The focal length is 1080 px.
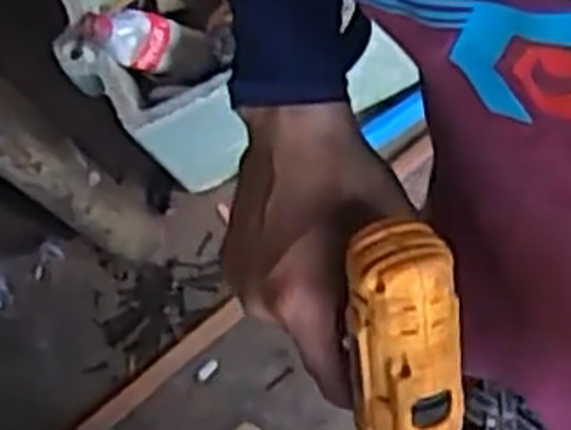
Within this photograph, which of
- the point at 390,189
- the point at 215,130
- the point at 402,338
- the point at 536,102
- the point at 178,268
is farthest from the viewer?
the point at 178,268

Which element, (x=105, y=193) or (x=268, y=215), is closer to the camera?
(x=268, y=215)

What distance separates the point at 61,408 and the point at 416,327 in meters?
1.029

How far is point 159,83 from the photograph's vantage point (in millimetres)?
1294

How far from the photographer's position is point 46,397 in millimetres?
1429

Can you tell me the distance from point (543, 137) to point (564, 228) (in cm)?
6.0

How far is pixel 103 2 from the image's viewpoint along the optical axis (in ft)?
4.202

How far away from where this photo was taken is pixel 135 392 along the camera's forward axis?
137.4cm

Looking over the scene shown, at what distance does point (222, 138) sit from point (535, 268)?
83.6 cm

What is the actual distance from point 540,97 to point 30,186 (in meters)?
0.845

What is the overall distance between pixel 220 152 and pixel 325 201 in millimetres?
797

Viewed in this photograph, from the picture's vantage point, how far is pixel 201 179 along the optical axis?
1.355m

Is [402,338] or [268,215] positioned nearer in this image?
[402,338]

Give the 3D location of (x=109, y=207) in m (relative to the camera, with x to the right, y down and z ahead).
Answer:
(-0.202, -0.009, 1.265)

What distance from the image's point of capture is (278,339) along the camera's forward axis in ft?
4.348

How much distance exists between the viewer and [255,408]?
1344 mm

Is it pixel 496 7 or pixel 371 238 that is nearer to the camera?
pixel 496 7

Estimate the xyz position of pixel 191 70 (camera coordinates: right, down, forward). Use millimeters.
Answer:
(-110, -169, 1284)

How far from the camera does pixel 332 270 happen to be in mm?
504

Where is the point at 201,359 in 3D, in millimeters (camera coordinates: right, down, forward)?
(-105, 181, 1368)

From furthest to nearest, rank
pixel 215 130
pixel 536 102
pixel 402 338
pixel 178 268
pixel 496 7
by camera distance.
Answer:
1. pixel 178 268
2. pixel 215 130
3. pixel 402 338
4. pixel 536 102
5. pixel 496 7

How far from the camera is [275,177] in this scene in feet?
1.683

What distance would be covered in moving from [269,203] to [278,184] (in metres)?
0.010
